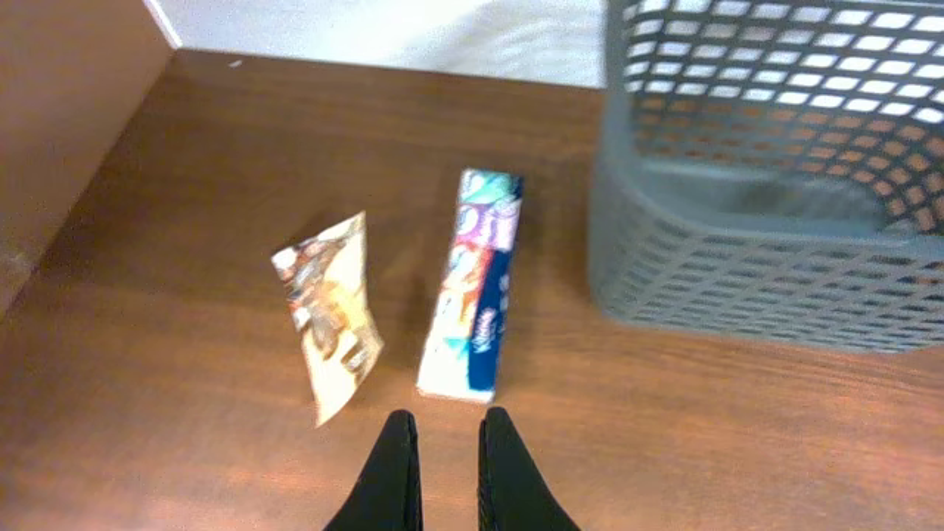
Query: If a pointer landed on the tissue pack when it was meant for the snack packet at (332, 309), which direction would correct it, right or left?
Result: Left.
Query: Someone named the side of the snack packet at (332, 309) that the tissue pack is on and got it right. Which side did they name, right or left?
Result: Right.
